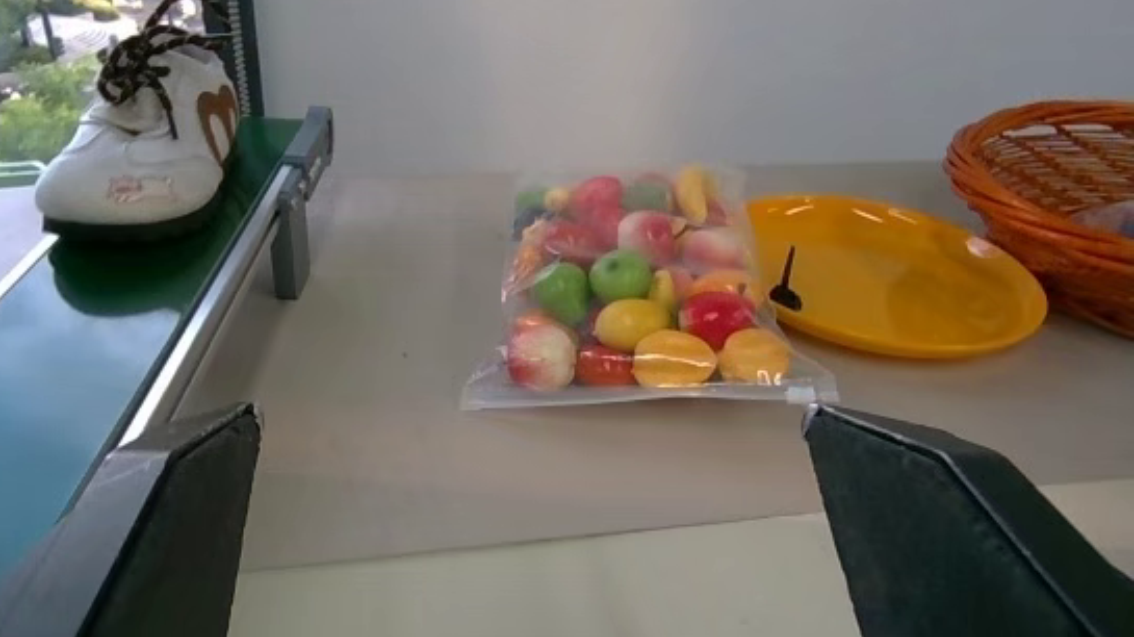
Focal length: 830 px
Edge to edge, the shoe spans 7.0 centimetres.
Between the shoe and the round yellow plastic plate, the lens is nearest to the shoe.
